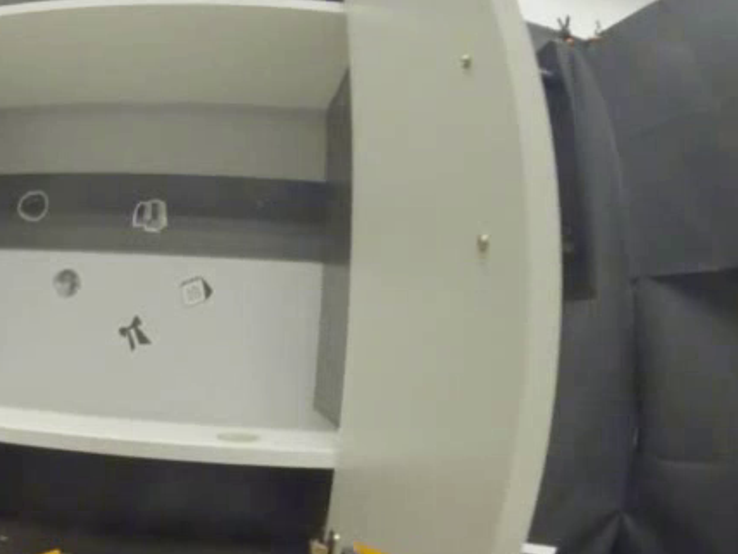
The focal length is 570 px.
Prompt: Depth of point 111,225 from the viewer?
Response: Approx. 65.5 cm.

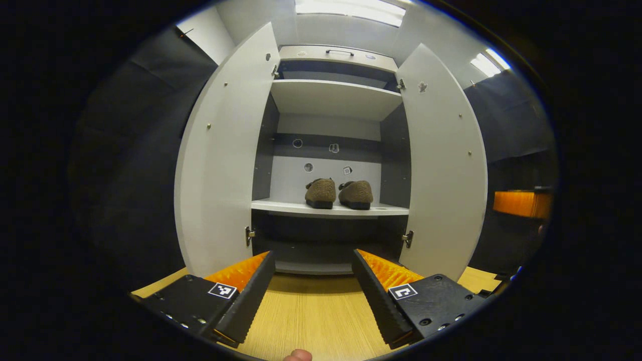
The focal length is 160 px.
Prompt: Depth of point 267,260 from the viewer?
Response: Approx. 12.4 cm.

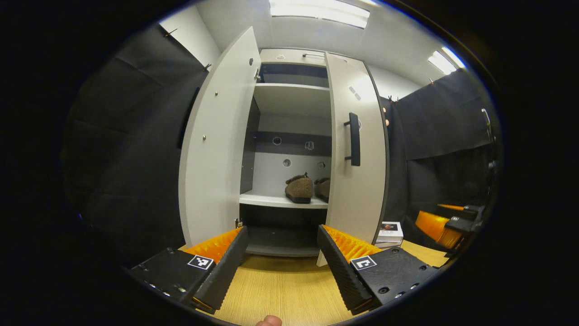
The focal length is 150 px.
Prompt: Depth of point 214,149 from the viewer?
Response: Approx. 24.8 cm.

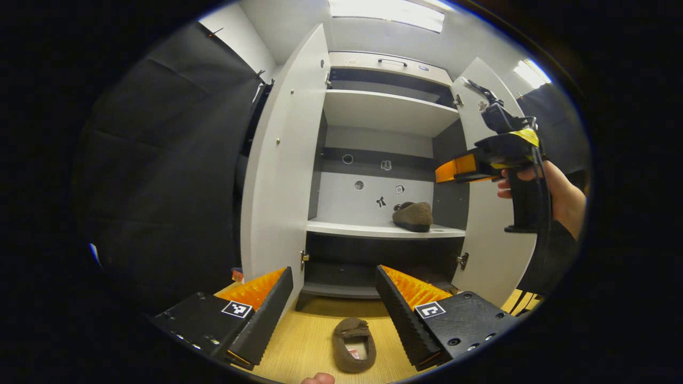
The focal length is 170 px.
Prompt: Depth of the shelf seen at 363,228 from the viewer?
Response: Approx. 44.6 cm.

